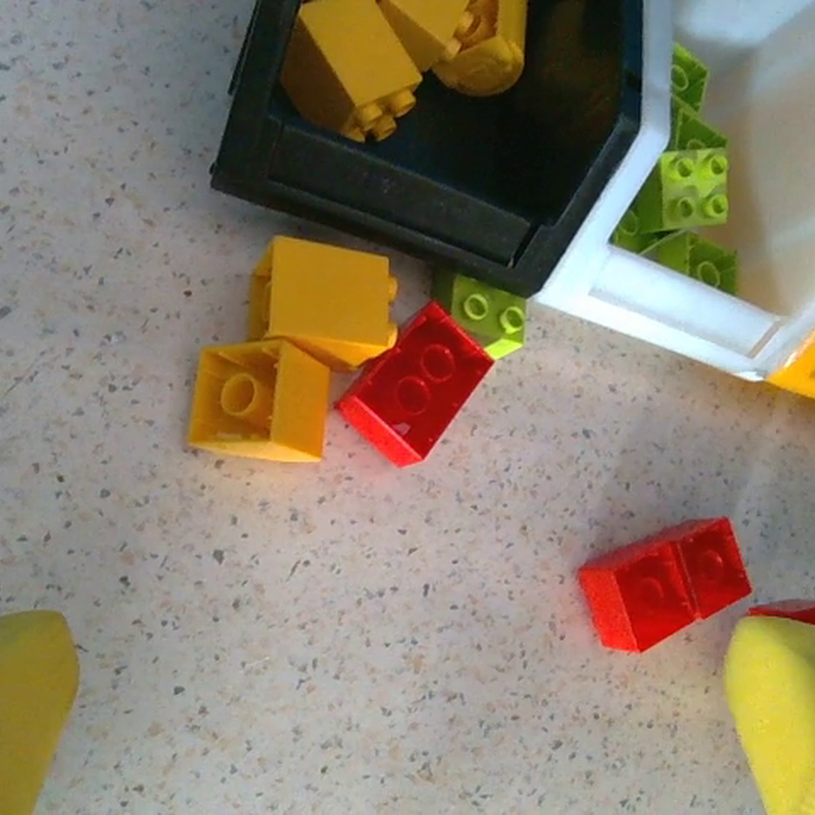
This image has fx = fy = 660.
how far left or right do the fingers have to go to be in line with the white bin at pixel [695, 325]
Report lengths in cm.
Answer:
right: 11.7 cm
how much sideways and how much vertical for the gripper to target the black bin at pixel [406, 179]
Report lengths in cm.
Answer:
right: 0.2 cm / up: 4.2 cm
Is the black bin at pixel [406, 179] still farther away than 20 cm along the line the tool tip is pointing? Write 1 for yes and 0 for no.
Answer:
0
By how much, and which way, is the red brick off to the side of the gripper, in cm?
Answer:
right: 0.6 cm
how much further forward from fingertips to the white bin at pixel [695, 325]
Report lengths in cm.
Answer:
18.1 cm
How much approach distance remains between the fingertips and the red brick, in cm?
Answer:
13.4 cm
